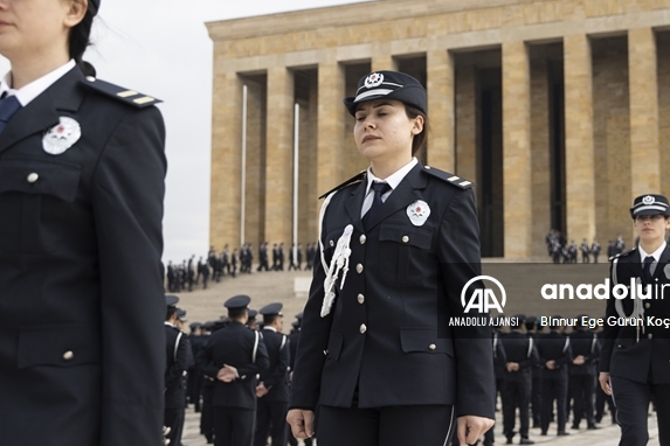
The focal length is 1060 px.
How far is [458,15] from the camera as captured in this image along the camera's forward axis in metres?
44.1

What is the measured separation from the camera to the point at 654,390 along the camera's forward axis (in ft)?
22.1

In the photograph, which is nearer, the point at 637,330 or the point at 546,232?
the point at 637,330

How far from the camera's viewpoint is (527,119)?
43.3 metres

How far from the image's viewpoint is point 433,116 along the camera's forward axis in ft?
146

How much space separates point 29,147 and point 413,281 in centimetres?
169

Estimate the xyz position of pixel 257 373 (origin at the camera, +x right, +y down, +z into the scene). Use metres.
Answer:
(-0.78, 1.51, 10.78)

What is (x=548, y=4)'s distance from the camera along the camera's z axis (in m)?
42.3

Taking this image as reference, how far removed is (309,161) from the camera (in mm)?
52125

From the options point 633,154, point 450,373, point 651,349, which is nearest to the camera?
point 450,373

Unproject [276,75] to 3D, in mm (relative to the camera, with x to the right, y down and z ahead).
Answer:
(-2647, -6697, 47923)

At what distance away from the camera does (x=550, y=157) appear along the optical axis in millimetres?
46719

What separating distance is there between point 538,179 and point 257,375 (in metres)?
36.1

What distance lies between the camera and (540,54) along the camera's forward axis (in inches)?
1820

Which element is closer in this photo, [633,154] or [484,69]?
[633,154]

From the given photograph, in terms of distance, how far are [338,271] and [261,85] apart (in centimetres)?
4760

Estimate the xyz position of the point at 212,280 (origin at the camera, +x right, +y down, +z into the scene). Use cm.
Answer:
(-467, 219, 4065)

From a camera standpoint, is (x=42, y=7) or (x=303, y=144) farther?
(x=303, y=144)

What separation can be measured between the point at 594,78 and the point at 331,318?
43.4m

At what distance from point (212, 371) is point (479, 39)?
34838mm

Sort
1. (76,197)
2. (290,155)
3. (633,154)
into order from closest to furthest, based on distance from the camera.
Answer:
(76,197)
(633,154)
(290,155)

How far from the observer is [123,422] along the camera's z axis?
243 centimetres

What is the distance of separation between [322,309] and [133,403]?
5.66 feet
